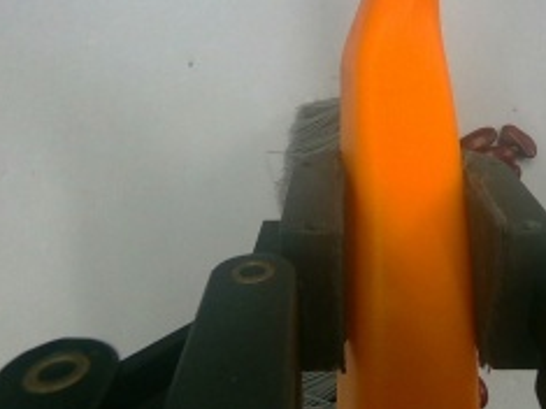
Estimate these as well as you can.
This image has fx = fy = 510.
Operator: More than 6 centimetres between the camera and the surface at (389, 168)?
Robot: yes
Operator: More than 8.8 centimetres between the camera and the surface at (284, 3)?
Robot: yes
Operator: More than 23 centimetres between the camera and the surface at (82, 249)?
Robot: no
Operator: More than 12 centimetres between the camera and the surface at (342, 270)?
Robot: no
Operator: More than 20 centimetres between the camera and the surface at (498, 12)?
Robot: no
